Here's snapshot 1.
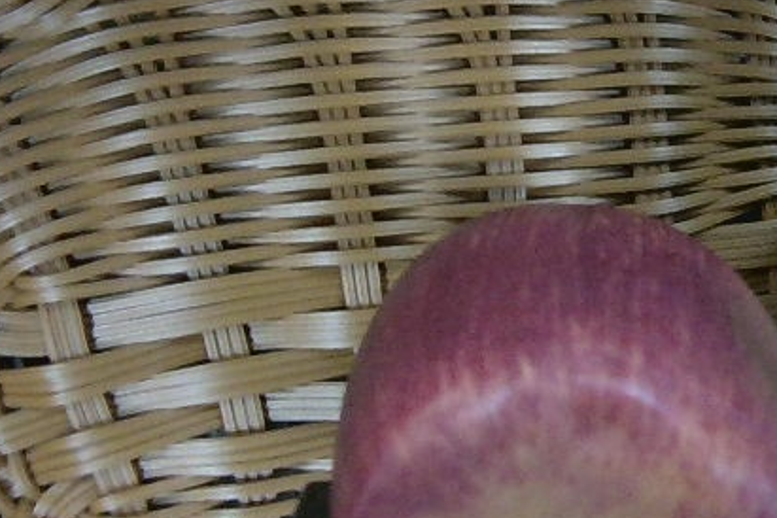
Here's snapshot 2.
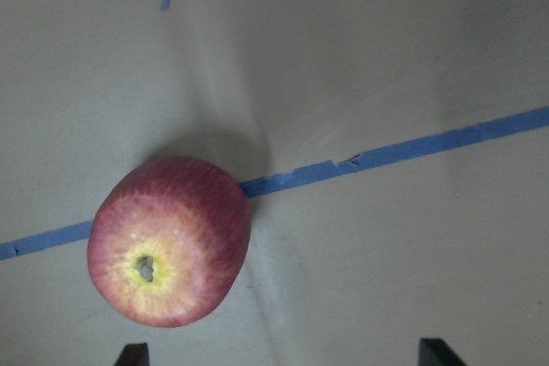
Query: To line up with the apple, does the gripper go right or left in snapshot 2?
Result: left
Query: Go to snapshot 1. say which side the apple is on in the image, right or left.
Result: right
